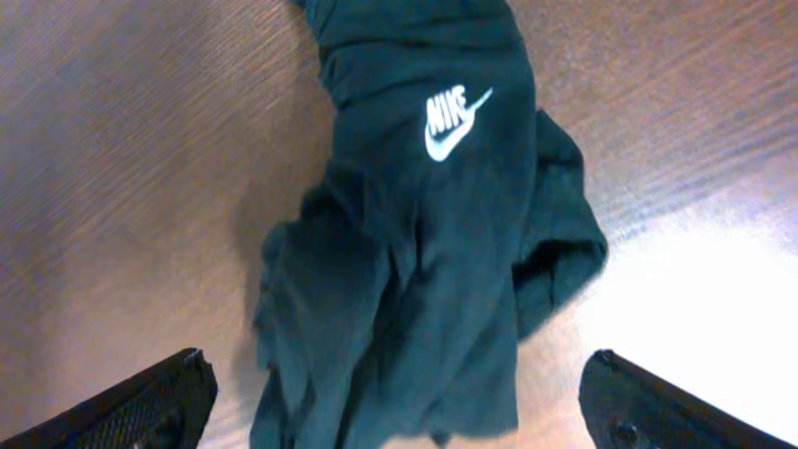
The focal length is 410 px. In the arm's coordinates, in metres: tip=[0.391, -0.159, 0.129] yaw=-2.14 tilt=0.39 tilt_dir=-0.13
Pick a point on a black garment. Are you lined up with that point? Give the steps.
Black garment: pixel (444, 243)
Where the gripper would land: (427, 292)
Error right in the image: about 0.007 m
Error up in the image: about 0.021 m
Image right, in the arm's axes = (cos(yaw), sin(yaw)) = (cos(-2.14), sin(-2.14)) = (-0.539, -0.842)
Image up, in the arm's axes = (-sin(yaw), cos(yaw)) = (0.842, -0.539)
Move = error right * image right + error up * image up = 0.007 * (-0.539, -0.842) + 0.021 * (0.842, -0.539) = (0.014, -0.017) m
Target = tip + move = (0.391, -0.159) + (0.014, -0.017) = (0.405, -0.176) m
Distance to move = sqrt(0.014^2 + (-0.017)^2) = 0.022 m
Lined up (within 0.02 m)? 0.022 >= 0.02, so no
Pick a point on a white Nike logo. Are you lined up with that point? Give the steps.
White Nike logo: pixel (447, 111)
Where the gripper would land: (427, 292)
Error right in the image: about 0.006 m
Error up in the image: about 0.075 m
Image right, in the arm's axes = (cos(yaw), sin(yaw)) = (cos(-2.14), sin(-2.14)) = (-0.539, -0.842)
Image up, in the arm's axes = (-sin(yaw), cos(yaw)) = (0.842, -0.539)
Move = error right * image right + error up * image up = 0.006 * (-0.539, -0.842) + 0.075 * (0.842, -0.539) = (0.060, -0.045) m
Target = tip + move = (0.391, -0.159) + (0.060, -0.045) = (0.451, -0.204) m
Distance to move = sqrt(0.060^2 + (-0.045)^2) = 0.075 m
Lined up (within 0.02 m)? 0.075 >= 0.02, so no
